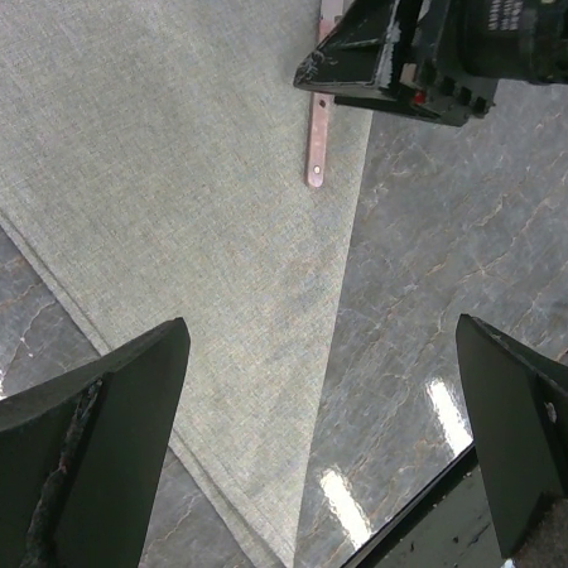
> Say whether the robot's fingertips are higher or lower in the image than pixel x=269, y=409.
higher
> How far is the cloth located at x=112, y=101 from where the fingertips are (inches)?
about 8.3 inches
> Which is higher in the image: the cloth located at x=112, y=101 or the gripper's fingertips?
the cloth located at x=112, y=101
